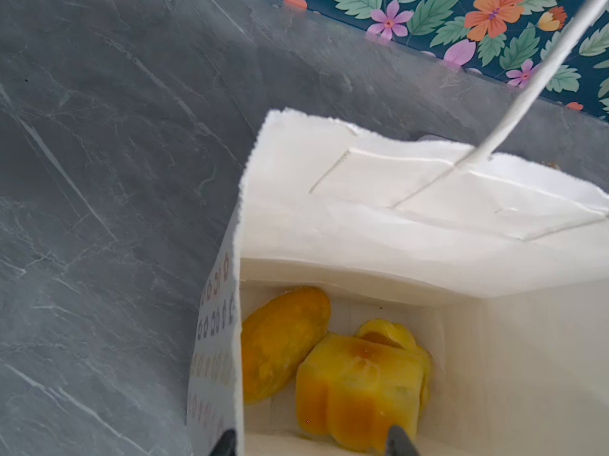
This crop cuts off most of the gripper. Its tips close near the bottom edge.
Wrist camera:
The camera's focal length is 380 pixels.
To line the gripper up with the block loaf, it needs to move 1.4 inches right.
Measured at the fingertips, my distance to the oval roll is 8.5 inches.
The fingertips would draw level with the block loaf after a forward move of 5.5 inches.
